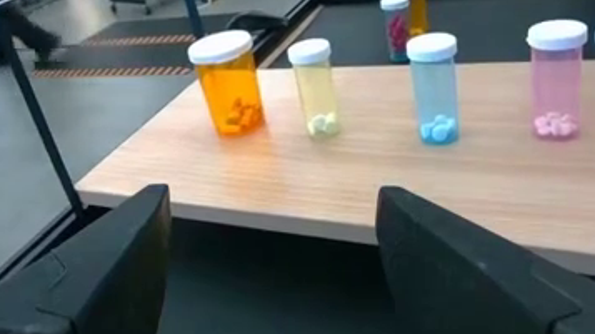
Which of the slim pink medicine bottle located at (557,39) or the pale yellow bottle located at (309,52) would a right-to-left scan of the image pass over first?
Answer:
The slim pink medicine bottle.
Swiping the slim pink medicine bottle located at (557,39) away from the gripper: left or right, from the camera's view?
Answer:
Right.
